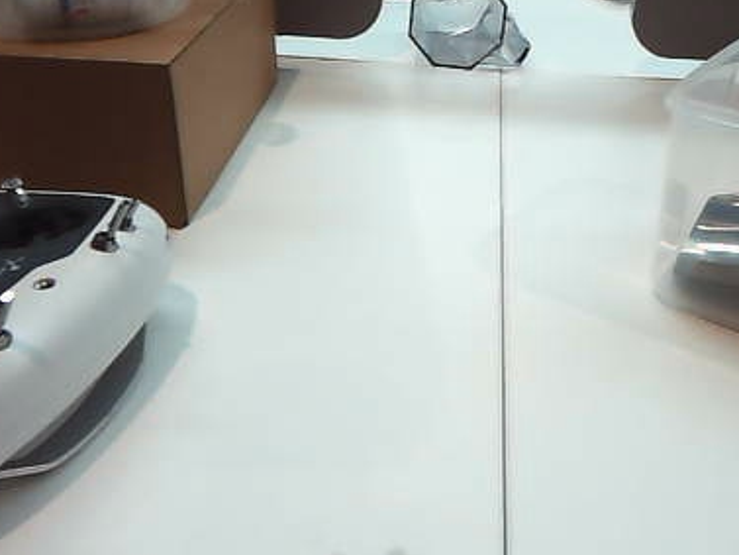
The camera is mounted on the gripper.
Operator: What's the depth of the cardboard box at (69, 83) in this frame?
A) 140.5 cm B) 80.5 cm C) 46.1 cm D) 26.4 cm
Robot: C)
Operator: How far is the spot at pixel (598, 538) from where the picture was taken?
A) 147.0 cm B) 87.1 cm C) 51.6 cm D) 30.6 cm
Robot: D)
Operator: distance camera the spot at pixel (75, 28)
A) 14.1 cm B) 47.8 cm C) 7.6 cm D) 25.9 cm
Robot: B)
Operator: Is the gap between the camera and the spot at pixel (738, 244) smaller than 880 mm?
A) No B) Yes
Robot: B)
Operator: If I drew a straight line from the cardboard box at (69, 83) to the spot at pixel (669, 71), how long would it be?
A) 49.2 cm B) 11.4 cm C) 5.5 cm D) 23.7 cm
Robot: A)
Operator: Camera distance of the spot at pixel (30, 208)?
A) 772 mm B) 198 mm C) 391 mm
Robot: C)
